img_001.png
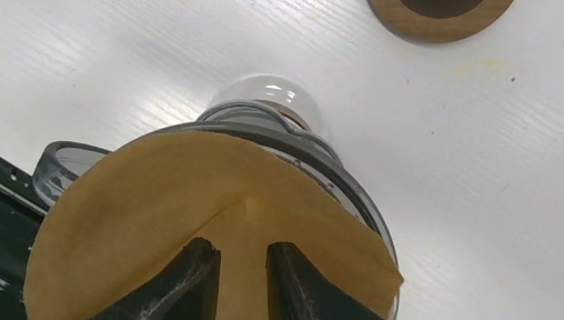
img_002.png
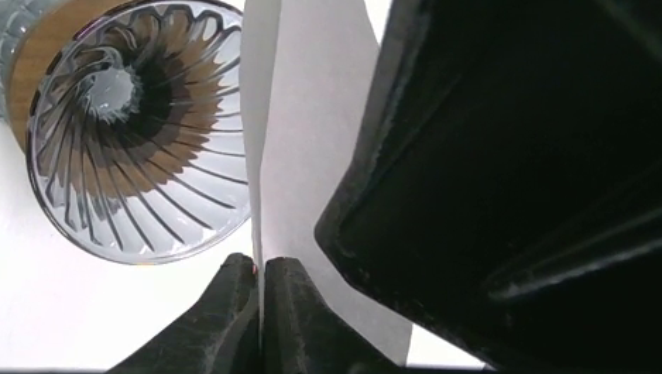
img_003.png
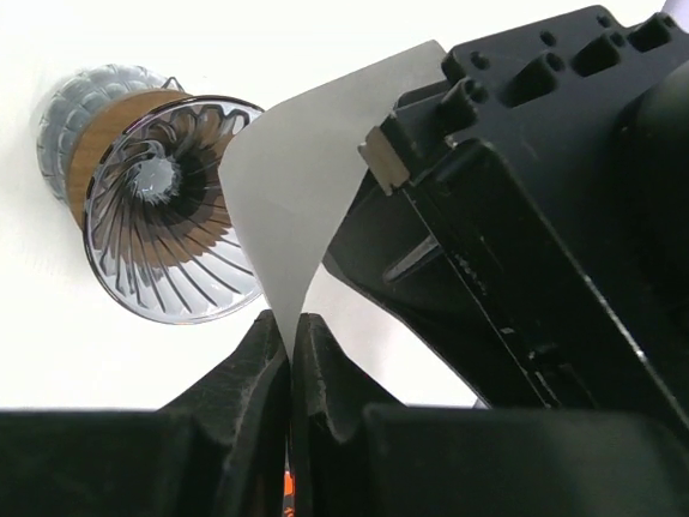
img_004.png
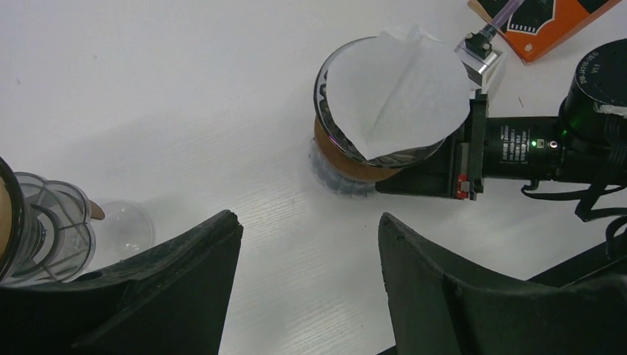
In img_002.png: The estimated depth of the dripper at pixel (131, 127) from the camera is 288 mm.
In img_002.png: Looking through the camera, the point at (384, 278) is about 93 mm away.
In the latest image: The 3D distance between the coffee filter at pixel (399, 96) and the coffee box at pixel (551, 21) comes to 342 mm.
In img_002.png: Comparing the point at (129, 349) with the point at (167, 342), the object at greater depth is the point at (129, 349).
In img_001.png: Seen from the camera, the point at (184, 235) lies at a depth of 136 mm.
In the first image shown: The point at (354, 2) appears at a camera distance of 323 mm.
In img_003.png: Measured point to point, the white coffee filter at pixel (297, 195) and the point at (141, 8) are 284 mm apart.
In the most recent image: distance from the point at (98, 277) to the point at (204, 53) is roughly 405 mm
